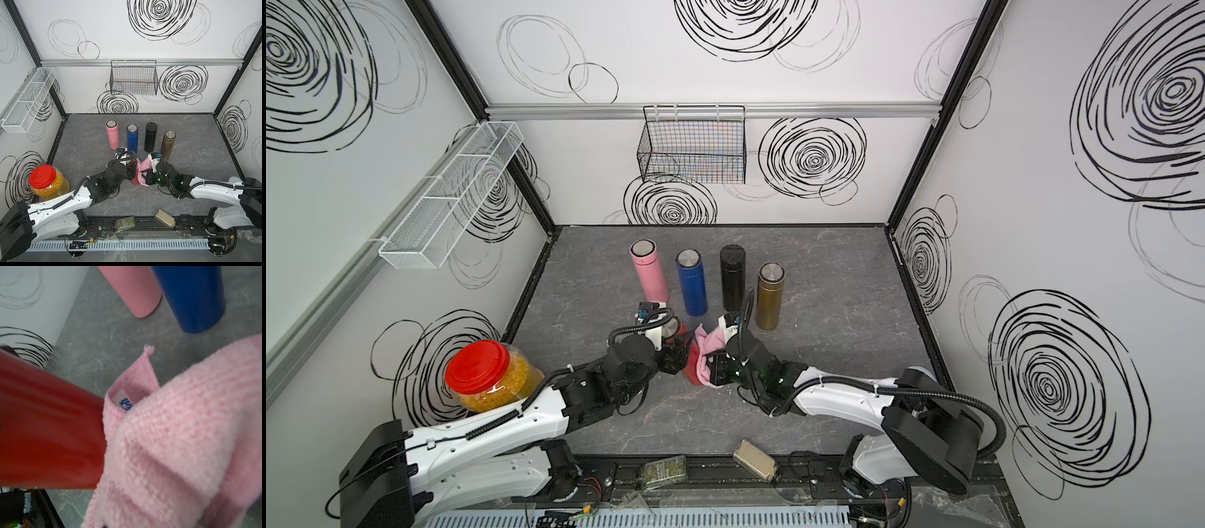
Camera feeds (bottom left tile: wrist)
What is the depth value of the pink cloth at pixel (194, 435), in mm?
about 44 millimeters

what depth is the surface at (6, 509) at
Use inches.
about 11.8 inches

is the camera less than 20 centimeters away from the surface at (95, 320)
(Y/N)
N

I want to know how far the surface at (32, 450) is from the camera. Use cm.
about 7.3 centimeters

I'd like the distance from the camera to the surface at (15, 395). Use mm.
about 68 millimeters

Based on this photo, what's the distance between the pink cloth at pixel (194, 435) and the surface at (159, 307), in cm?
about 28.0 centimeters

